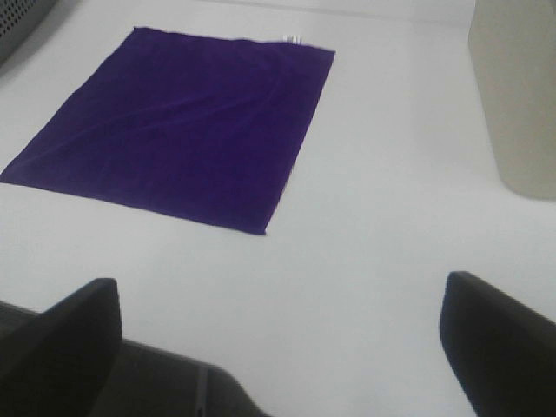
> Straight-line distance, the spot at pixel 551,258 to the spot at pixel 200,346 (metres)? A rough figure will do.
Around 0.33 metres, point to point.
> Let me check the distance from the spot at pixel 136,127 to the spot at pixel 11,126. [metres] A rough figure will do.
Best guess: 0.16 metres.
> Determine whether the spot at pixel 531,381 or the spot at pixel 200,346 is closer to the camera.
It's the spot at pixel 531,381.
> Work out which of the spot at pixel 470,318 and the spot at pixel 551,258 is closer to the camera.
That's the spot at pixel 470,318.
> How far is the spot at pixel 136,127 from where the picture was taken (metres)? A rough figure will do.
Maybe 0.55 metres.
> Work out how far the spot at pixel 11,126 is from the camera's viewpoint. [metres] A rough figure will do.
Around 0.56 metres.
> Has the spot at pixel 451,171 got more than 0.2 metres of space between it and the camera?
Yes.
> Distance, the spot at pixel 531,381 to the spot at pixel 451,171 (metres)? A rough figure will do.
The distance is about 0.42 metres.
